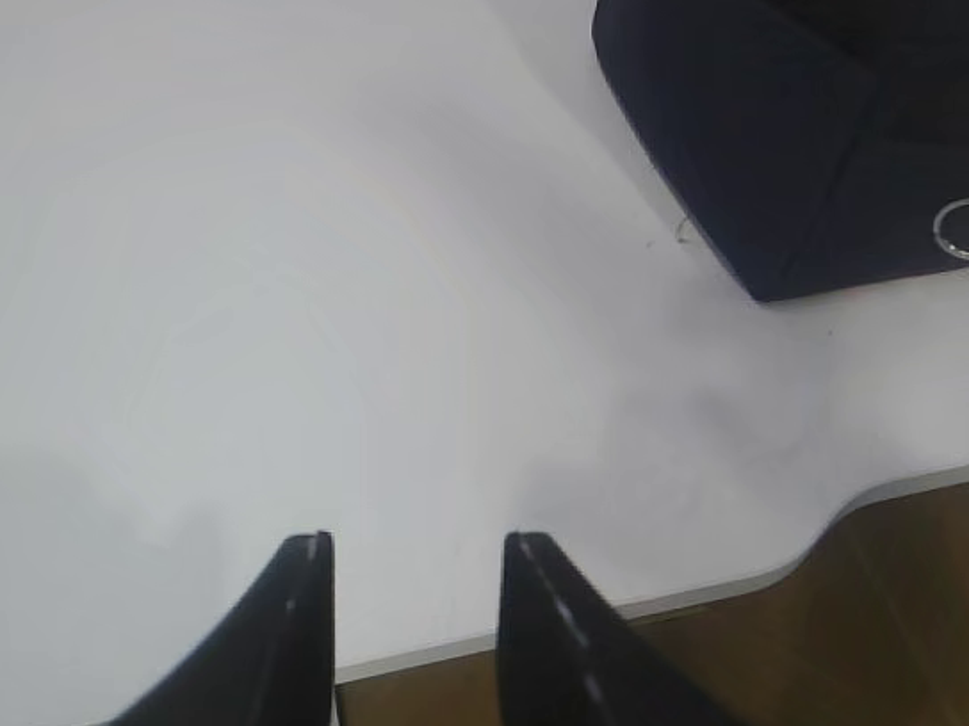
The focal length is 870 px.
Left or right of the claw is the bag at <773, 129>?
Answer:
right
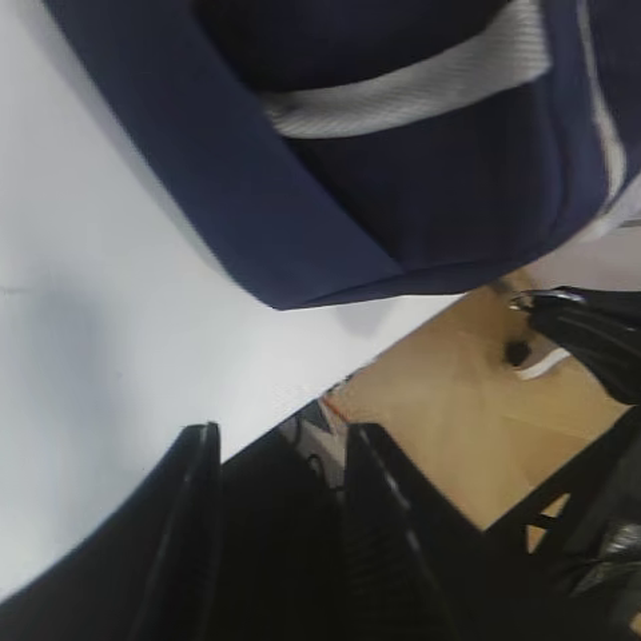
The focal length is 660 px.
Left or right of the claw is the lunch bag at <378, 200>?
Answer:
right
